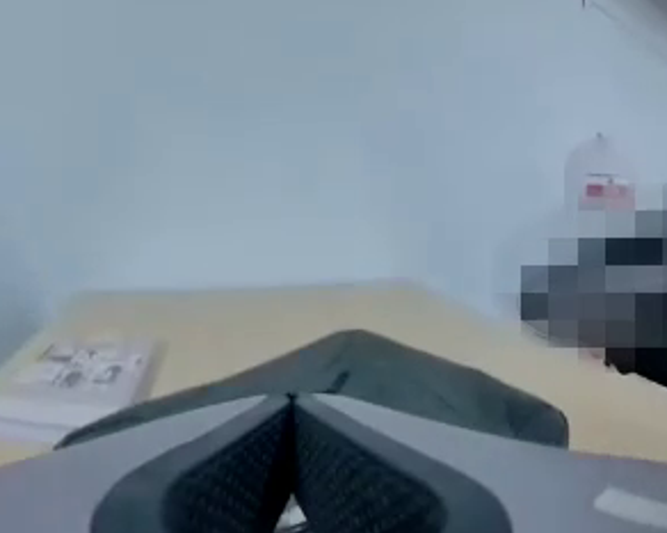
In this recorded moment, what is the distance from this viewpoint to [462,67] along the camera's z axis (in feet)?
3.500

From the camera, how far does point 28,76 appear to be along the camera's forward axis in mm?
611

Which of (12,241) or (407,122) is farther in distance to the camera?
(407,122)

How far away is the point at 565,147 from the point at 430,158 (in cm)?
73.7

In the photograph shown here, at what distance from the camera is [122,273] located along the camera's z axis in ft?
2.708

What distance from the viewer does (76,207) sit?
74.2 centimetres

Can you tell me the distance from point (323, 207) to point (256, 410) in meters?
0.921

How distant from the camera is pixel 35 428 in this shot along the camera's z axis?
0.272m

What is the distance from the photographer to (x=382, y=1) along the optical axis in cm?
92.0

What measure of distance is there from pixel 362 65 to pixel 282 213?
1.675 feet

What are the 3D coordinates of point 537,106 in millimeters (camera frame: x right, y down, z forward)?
(833, -616, 1226)

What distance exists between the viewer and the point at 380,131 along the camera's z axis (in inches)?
39.63

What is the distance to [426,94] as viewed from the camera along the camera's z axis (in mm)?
1036

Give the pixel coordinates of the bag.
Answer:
[476,392]

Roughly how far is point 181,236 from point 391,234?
63.1cm

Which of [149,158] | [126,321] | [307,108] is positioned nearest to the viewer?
[126,321]

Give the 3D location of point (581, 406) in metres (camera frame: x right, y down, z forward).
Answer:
(0.355, 0.201, 0.439)

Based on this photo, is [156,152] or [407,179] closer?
[156,152]
